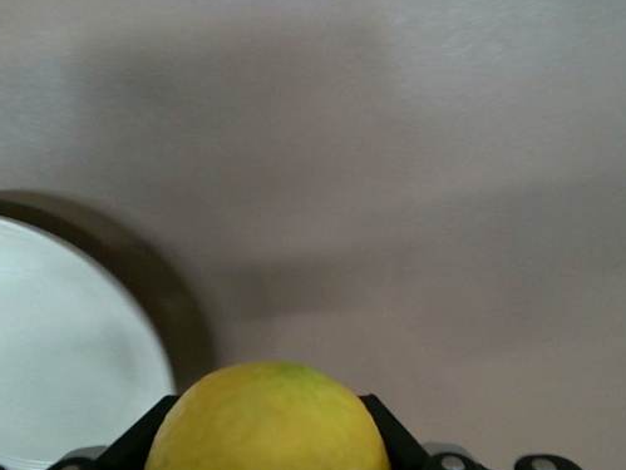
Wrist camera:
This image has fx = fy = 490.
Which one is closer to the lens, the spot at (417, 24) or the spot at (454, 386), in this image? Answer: the spot at (417, 24)
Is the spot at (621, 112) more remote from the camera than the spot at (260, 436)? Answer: yes
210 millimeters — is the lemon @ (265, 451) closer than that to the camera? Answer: yes
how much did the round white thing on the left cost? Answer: can't tell from the photo
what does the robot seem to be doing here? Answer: holding a fruit, maybe to put on a plate
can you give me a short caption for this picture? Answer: yellow fruit in a gripper near a white plate
